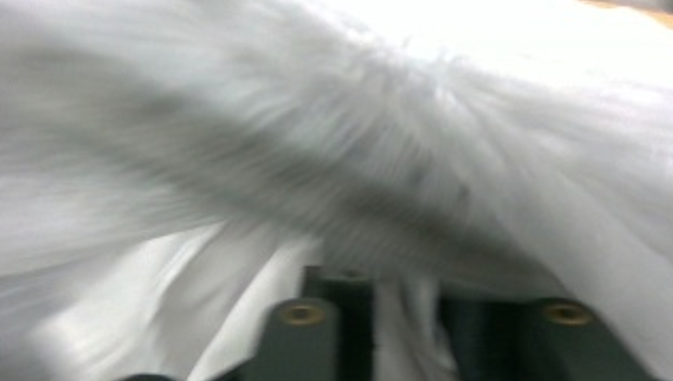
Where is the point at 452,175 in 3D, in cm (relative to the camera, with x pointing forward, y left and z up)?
(10.5, -2.7, 0.3)

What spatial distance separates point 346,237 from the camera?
109 millimetres

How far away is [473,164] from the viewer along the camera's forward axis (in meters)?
0.11

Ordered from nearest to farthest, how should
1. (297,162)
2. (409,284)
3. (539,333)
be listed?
(539,333) < (409,284) < (297,162)

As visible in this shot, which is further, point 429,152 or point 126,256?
point 126,256

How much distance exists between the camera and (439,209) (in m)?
0.10

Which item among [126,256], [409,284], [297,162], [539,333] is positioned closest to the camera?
[539,333]

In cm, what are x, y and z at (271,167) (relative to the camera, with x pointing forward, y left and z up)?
(11.9, 1.6, 0.6)

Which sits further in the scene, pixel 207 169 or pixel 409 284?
pixel 207 169

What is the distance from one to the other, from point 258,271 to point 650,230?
11.1cm

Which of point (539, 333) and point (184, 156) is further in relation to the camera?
point (184, 156)

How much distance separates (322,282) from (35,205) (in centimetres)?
9.4

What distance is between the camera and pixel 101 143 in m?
0.12

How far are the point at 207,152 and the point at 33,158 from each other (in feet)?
0.16

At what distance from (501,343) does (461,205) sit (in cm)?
3.5

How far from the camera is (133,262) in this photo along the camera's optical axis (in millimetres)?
137

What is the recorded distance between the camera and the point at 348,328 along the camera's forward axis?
78 mm

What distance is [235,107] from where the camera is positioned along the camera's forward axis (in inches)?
4.72

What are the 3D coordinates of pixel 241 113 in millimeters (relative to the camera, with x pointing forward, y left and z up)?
(119, 23, 19)

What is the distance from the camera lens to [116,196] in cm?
12.9

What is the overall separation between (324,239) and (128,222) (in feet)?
0.19

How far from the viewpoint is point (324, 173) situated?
114 mm

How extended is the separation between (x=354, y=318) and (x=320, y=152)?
0.160 ft
